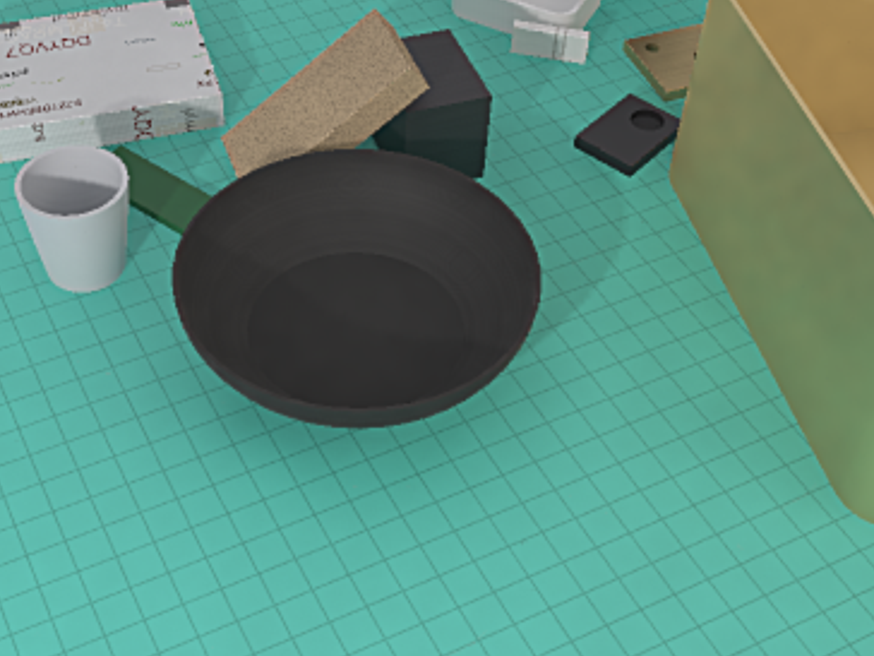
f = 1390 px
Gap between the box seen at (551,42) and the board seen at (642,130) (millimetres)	48mm
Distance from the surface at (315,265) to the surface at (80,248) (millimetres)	134mm
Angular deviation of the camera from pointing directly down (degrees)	43°
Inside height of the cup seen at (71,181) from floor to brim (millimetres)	55mm
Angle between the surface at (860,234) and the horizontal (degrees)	90°
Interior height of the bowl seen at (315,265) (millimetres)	46mm
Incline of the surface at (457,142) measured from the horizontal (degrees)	90°
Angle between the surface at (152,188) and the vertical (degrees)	90°
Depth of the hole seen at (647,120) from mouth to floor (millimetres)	5mm
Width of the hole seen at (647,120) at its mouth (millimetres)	22mm
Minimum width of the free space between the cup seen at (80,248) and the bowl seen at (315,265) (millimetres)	38mm
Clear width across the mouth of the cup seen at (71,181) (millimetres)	55mm
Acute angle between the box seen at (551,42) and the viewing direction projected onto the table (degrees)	82°
